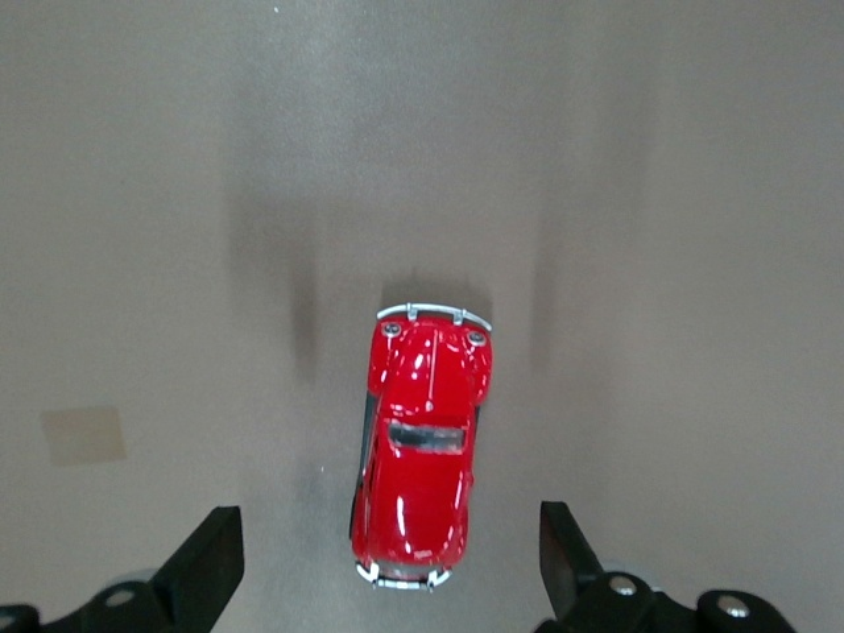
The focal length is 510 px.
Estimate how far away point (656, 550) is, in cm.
22.1
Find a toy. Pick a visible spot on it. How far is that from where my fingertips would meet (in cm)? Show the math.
Where the fingertips would meet: pixel (394, 515), depth ~ 16.4 cm
Toy: pixel (431, 350), depth ~ 17.2 cm
Forward = object depth - fingertip depth = 17.2 - 16.4 = 0.8 cm
Right of the fingertips ~ 1.2 cm
Down from the fingertips ~ -5.3 cm
Total distance = sqrt(forward**2 + right**2 + down**2) = sqrt(0.8**2 + 1.2**2 + (-5.3)**2) = 5.5 cm
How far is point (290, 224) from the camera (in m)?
0.188
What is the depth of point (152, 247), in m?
0.186
